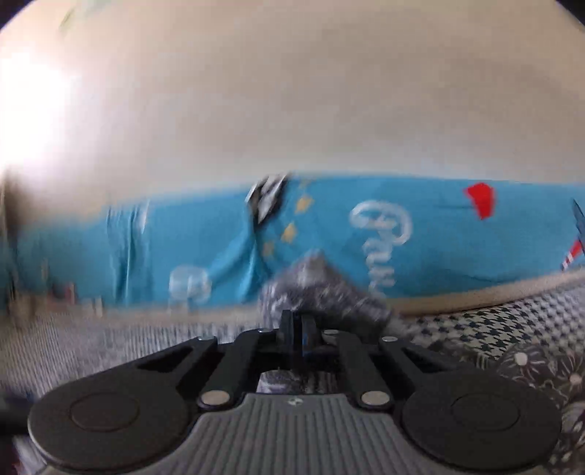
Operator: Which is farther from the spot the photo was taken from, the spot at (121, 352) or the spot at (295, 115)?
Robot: The spot at (295, 115) is deeper.
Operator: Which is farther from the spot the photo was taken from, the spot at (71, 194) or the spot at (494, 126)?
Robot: The spot at (71, 194) is deeper.
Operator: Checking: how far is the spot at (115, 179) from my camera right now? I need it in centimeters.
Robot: Close to 45.6 centimetres.
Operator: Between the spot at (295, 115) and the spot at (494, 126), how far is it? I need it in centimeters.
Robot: My estimate is 39.0 centimetres.
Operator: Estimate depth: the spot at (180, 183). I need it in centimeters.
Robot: The camera is 45.9 centimetres from the spot at (180, 183).
